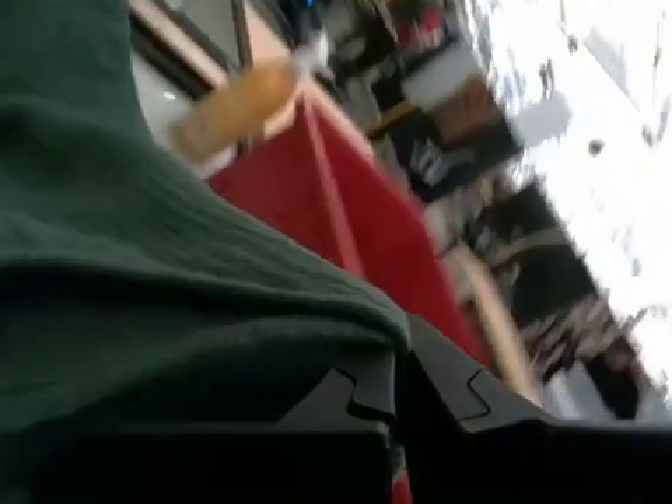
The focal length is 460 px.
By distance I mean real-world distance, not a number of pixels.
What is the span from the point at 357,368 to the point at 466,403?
0.060ft

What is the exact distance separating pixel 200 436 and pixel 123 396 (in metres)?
0.077

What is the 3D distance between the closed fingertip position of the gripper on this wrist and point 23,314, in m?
0.093

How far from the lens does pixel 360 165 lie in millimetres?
563

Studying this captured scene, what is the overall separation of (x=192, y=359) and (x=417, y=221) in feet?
1.870

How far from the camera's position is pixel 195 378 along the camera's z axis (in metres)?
0.100

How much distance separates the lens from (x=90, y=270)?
4.50 inches

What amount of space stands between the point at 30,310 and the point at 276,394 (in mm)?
69

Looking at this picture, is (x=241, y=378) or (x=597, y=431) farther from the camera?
(x=241, y=378)

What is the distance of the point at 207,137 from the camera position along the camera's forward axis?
1.934 feet

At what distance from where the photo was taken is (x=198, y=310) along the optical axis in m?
0.112

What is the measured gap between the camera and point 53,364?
0.110m

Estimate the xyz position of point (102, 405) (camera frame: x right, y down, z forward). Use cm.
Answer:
(-5.2, 3.4, 10.1)

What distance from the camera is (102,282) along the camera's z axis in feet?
0.375

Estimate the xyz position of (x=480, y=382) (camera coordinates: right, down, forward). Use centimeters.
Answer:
(2.2, 2.0, 6.8)

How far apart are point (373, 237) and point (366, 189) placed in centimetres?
8.6

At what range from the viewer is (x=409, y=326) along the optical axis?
92 millimetres

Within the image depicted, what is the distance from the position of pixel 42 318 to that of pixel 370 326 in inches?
3.35

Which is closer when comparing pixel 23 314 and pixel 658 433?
pixel 658 433

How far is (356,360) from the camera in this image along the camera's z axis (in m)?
0.077

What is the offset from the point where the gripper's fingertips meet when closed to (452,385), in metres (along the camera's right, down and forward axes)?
(0.005, 0.001, -0.041)

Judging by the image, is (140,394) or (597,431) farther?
(140,394)

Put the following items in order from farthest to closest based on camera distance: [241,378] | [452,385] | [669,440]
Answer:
[241,378], [452,385], [669,440]

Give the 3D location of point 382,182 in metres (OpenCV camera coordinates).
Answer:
(0.061, -0.090, 0.590)

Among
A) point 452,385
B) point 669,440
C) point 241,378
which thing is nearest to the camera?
point 669,440
